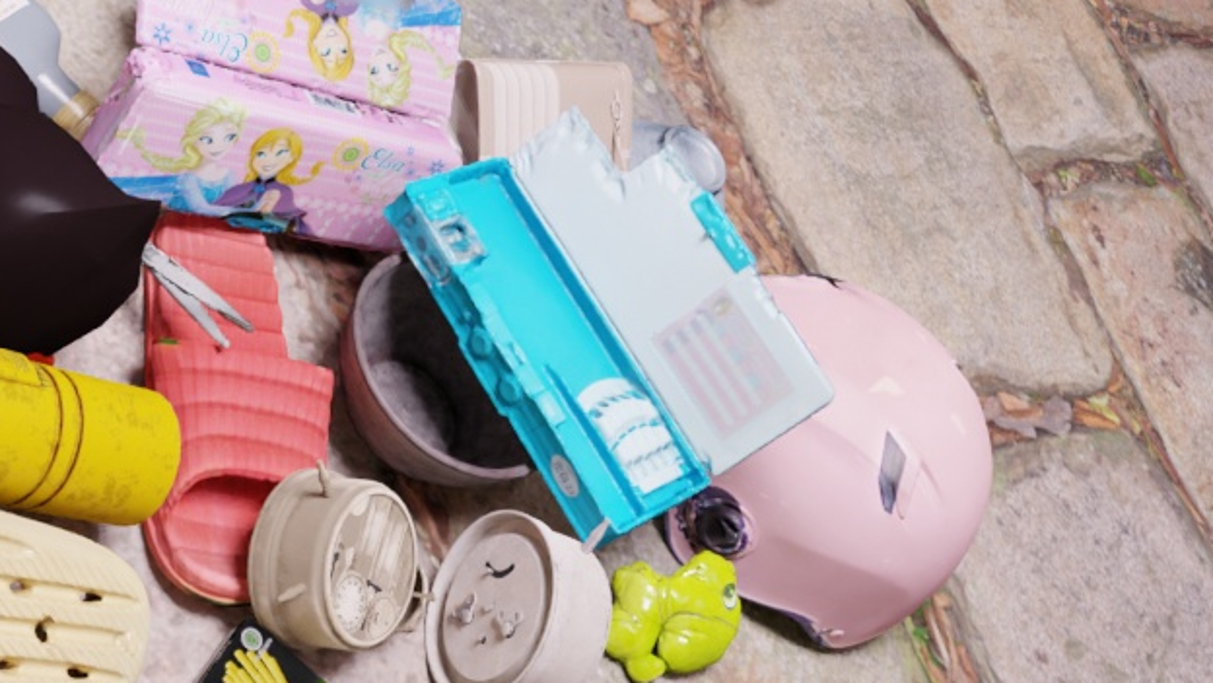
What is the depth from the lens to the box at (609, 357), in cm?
100.9
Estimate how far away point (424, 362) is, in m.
0.98
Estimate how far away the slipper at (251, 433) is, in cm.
94.6
